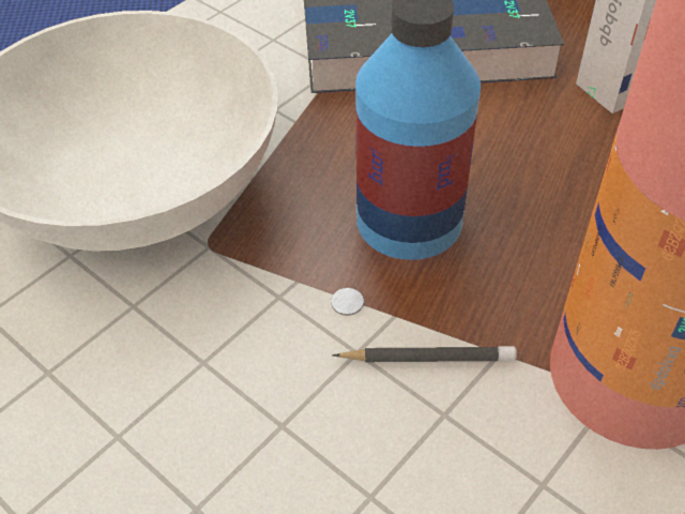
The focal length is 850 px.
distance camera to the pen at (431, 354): 448 mm
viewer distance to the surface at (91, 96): 570 mm
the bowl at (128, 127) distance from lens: 572 mm
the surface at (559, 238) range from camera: 509 mm
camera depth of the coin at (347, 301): 479 mm
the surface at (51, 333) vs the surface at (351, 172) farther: the surface at (351, 172)
